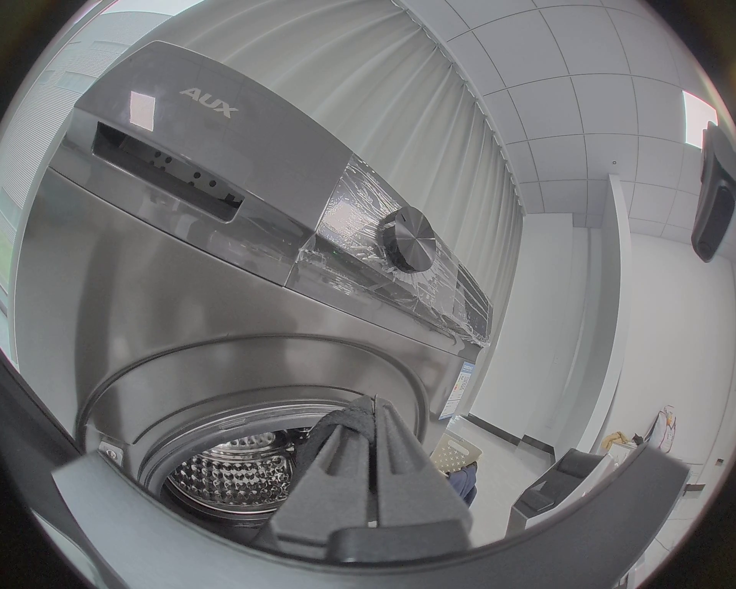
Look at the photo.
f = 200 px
Prompt: camera to the spot at 515,359 distance pls
In centimeters, please. Roughly is fine. Just the number.
Response: 180

Prompt: camera to the spot at 265,185 distance pls
In centimeters, please. Roughly is fine. Just the number.
Response: 10

Prompt: camera to the spot at 450,186 distance pls
In centimeters, please. Roughly is fine. Just the number.
Response: 105

Prompt: camera to the spot at 384,235 distance pls
In centimeters, please. Roughly is fine. Just the number.
Response: 16

Prompt: camera to the spot at 424,347 distance pls
In centimeters, please. Roughly is fine. Just the number.
Response: 22

Prompt: camera to the spot at 529,255 distance pls
In centimeters, please. Roughly is fine. Just the number.
Response: 202

